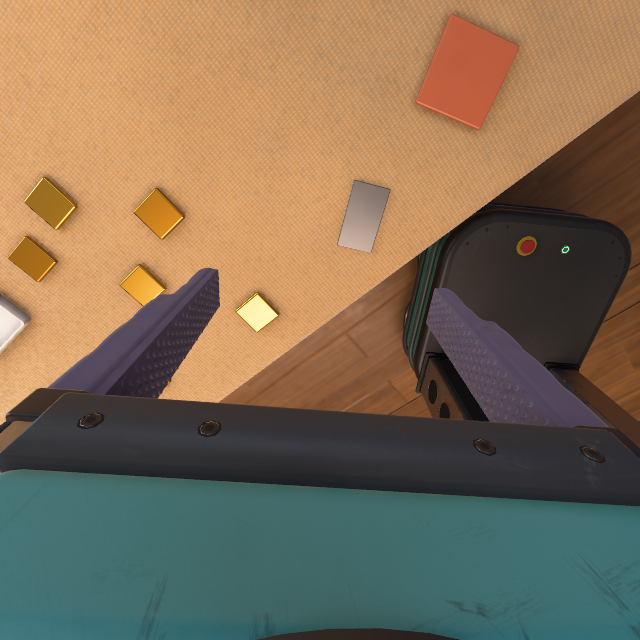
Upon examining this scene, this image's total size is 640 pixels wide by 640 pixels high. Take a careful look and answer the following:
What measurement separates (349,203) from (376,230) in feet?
0.14

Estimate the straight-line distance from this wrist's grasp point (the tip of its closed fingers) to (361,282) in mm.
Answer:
200

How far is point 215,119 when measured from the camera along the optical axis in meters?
0.33

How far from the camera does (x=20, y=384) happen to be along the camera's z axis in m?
0.47

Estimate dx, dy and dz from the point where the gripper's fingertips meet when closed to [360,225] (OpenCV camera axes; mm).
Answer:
(40, -89, 162)

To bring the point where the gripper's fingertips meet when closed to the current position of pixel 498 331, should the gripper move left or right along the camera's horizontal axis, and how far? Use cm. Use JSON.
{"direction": "right", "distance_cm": 7.7}

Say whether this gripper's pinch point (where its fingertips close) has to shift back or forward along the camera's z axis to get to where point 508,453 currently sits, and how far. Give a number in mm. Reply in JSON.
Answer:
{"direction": "back", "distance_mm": 136}

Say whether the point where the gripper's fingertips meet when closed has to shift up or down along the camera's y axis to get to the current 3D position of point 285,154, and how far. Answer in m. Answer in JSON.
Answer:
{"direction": "up", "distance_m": 0.152}

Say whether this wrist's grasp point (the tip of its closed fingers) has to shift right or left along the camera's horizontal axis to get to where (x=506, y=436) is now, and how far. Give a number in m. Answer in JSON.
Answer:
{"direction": "right", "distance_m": 0.038}

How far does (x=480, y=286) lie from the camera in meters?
0.88

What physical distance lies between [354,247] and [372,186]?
0.215ft

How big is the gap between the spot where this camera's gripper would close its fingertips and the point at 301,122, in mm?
217

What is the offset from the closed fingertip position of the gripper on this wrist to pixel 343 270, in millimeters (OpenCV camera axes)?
(24, -43, 187)

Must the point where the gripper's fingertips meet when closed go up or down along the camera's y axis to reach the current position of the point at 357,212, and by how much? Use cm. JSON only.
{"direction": "up", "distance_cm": 10.1}

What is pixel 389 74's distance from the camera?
31.3 cm

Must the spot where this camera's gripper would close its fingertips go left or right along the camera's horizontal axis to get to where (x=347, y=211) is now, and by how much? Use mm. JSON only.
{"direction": "right", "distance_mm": 26}

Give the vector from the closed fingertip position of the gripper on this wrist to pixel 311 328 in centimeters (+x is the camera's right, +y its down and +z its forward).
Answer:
(-1.4, 2.5, 22.1)

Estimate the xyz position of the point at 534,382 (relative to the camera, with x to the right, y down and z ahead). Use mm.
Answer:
(74, 22, 118)

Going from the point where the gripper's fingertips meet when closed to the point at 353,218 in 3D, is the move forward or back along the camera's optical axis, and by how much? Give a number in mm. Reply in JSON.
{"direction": "forward", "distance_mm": 159}

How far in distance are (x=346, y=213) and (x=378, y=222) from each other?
0.04m
